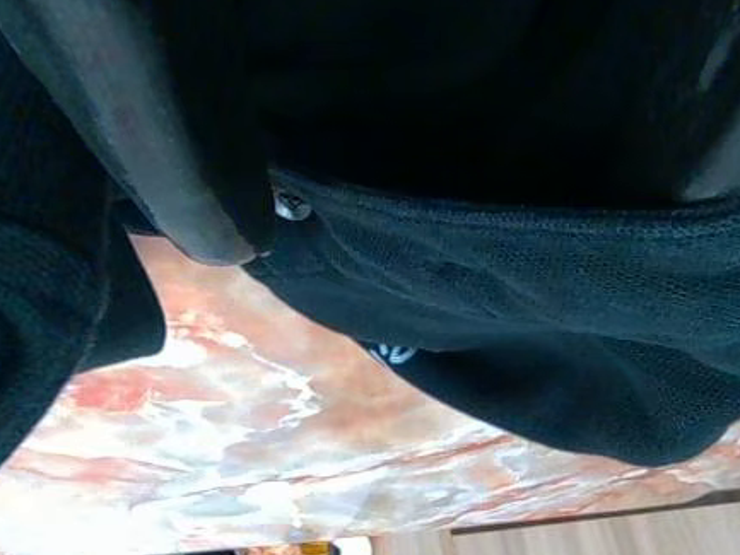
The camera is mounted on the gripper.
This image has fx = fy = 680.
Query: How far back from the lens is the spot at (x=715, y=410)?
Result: about 13.1 centimetres
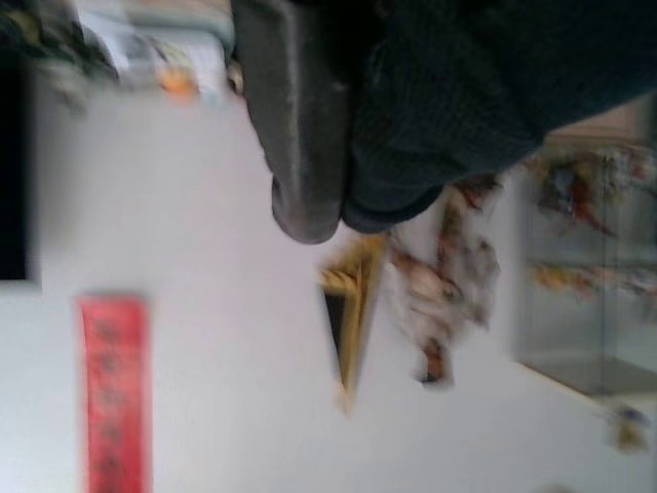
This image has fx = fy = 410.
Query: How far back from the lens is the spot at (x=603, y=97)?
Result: about 7.0 centimetres
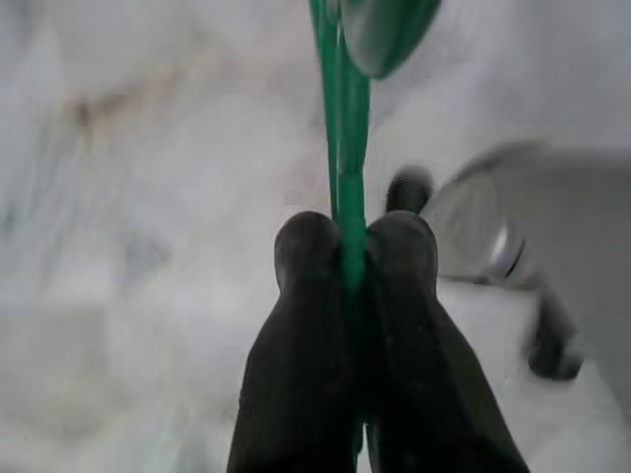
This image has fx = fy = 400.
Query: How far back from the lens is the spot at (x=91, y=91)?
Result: about 58.2 centimetres
